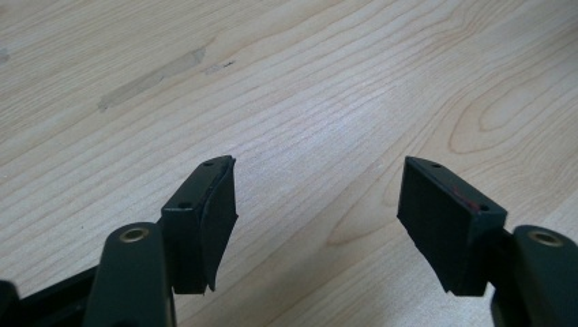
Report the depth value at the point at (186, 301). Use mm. approximately 116 mm
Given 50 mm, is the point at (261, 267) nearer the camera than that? no
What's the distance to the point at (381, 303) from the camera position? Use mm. approximately 116 mm
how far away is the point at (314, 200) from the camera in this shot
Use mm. approximately 132 mm
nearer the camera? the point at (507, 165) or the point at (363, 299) the point at (363, 299)
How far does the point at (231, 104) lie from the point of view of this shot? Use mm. approximately 152 mm
